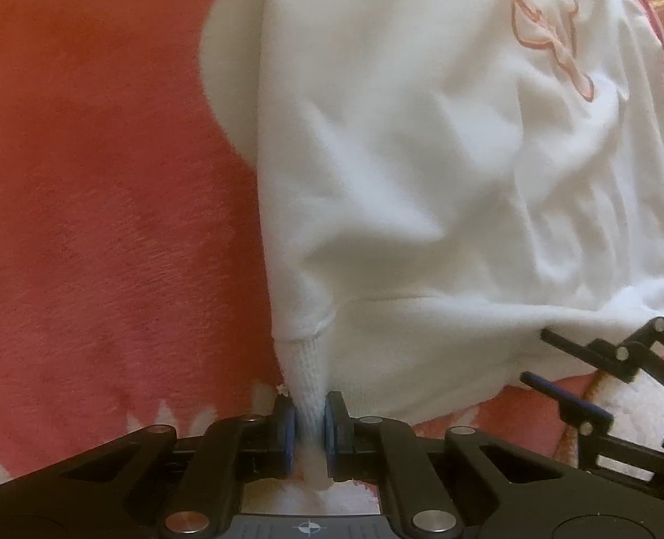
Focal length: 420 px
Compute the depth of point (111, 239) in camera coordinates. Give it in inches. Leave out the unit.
4.7
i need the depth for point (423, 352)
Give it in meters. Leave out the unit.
0.170
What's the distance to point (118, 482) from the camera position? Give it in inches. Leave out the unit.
2.5
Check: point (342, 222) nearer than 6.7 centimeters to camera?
no
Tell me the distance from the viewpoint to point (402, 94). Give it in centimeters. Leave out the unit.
15.9
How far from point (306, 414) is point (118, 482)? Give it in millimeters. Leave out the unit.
69
